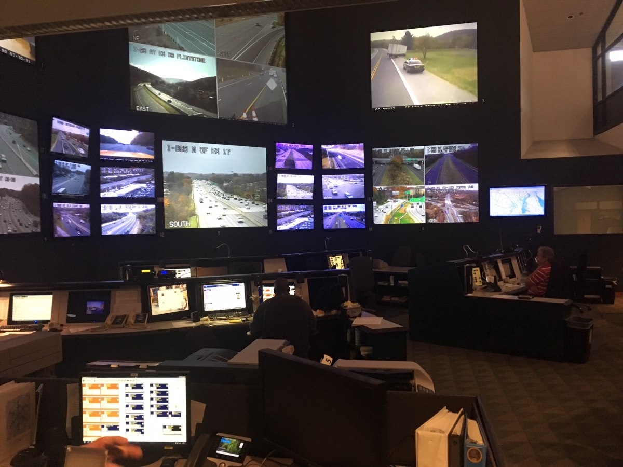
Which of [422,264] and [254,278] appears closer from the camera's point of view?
[254,278]

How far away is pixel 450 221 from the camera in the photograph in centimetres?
898

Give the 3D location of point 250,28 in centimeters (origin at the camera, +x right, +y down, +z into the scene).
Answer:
(-119, -399, 820)

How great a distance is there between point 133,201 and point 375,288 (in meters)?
4.89

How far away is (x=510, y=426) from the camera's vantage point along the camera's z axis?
3.50 m

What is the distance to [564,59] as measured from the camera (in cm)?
1024

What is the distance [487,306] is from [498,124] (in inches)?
193

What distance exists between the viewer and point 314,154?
910 centimetres

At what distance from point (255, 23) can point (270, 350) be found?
804 centimetres

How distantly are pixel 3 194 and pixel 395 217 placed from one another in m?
6.89

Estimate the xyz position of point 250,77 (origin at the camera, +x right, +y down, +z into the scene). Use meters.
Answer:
(-1.19, -3.05, 8.23)

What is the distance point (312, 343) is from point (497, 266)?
11.5ft

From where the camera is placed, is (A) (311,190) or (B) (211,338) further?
(A) (311,190)

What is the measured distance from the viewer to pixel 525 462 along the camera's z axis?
296cm

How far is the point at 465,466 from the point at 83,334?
3611 mm

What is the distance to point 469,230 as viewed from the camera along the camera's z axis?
896cm

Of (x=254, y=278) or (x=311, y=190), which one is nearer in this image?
(x=254, y=278)

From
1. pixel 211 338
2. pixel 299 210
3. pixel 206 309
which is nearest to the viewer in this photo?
pixel 211 338

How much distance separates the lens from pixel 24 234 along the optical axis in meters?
5.26

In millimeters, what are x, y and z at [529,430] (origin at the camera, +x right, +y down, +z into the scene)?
(1775, 1602, 3422)

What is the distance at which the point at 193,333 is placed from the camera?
364 cm

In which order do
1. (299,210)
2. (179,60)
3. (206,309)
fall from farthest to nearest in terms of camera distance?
(299,210) > (179,60) > (206,309)

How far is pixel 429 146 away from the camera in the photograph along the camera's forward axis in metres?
9.02
